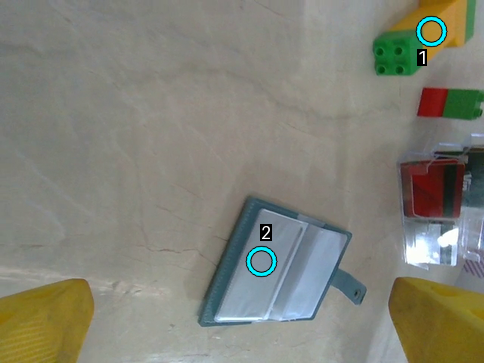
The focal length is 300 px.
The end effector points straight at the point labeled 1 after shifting 16.2 cm right and 7.8 cm up.
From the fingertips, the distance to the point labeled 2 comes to 14.9 cm.
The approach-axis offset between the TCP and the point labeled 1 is 20.7 cm.
